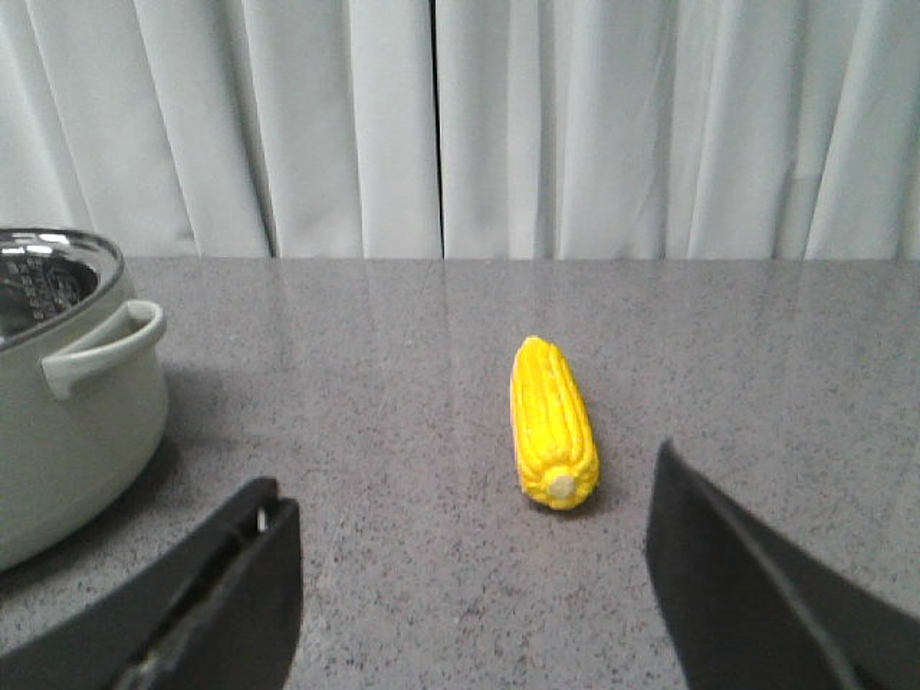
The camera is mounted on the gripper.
**What is the separation between the fingertips and the pot at 84,403, in m? Leave out the unit.**
0.328

**I need the distance between the fingertips and the corn at 554,442. (in m) Leave out the unit.**
0.296

